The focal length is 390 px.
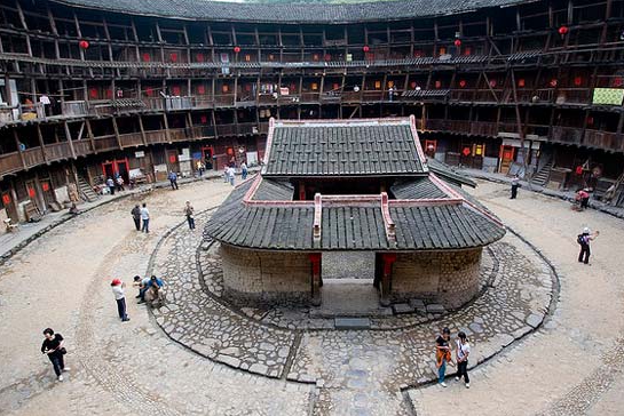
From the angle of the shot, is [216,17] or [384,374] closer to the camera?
[384,374]

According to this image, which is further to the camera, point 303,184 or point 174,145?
point 174,145

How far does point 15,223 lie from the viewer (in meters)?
26.9

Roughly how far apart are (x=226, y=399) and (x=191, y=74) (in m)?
36.3

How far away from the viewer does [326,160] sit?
20.3m

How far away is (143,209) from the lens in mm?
25400

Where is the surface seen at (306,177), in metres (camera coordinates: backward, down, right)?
(-19.89, -1.56, -0.29)

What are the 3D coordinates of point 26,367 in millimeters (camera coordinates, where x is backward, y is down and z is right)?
(-13846, 5591, -9995)

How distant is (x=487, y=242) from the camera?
14.8 m

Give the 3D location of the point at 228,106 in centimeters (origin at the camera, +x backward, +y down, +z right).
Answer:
(-4150, -1083, -892)

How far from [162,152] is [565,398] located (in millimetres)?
38351

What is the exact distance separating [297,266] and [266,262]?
51.2 inches

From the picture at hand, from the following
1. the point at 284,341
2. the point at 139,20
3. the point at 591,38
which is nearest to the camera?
the point at 284,341

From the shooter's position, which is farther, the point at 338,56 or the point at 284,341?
the point at 338,56

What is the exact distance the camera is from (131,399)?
1240 centimetres

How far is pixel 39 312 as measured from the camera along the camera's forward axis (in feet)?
56.3

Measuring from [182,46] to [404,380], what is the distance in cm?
3970

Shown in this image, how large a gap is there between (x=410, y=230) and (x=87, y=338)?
43.7 ft

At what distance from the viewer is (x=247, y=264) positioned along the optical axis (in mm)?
16484

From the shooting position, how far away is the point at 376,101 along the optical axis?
43734 mm

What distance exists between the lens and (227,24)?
43.3 meters

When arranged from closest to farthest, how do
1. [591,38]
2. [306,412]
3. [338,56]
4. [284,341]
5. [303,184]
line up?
[306,412], [284,341], [303,184], [591,38], [338,56]

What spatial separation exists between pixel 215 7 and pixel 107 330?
3934 centimetres
